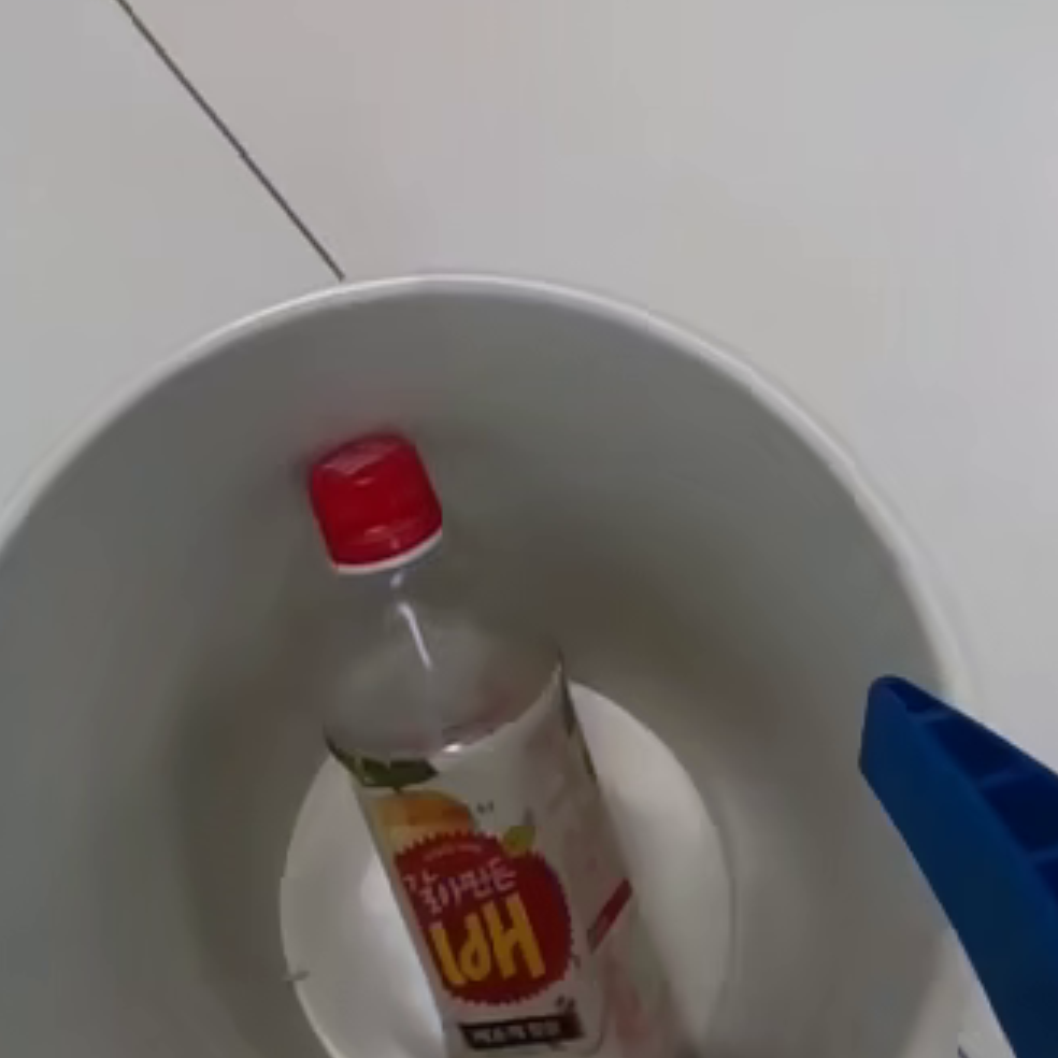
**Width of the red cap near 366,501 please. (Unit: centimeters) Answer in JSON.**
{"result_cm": 3.0}

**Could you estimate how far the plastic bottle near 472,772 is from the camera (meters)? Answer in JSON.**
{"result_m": 0.312}

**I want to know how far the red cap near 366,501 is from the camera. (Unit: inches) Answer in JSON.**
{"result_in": 12.5}

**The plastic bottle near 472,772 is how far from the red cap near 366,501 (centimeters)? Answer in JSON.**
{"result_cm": 7.2}

